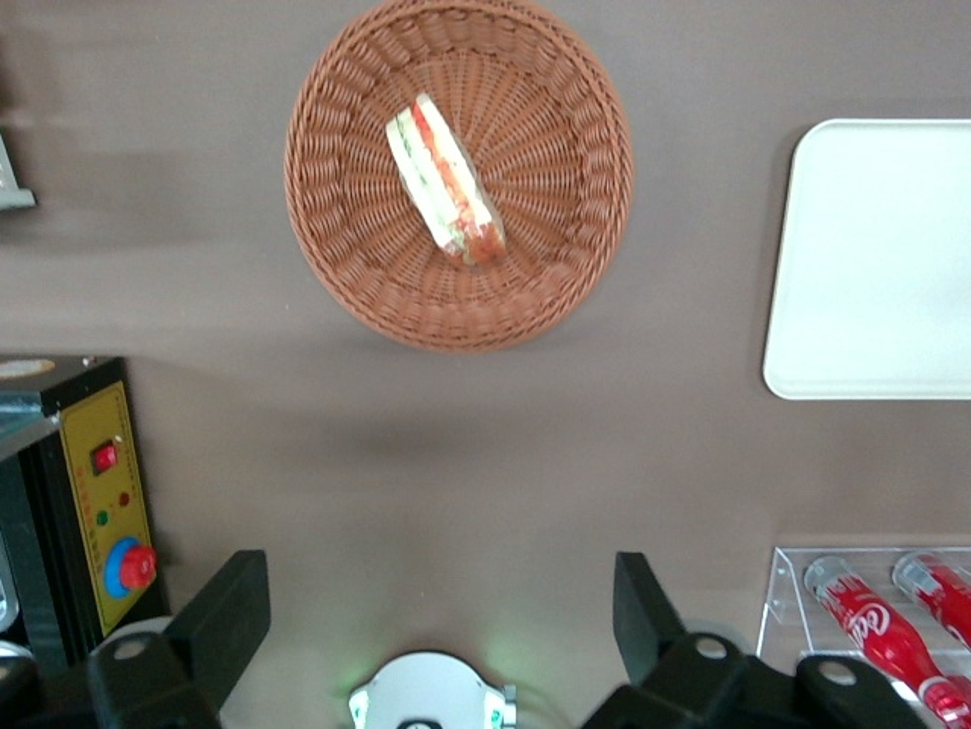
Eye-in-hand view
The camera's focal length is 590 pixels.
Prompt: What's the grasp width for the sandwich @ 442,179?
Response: About 5.3 centimetres across.

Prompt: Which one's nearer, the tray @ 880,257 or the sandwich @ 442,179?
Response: The sandwich is closer to the camera.

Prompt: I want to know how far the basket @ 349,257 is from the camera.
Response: The depth is 54.5 centimetres.

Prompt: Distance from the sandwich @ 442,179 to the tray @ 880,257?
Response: approx 43.5 centimetres

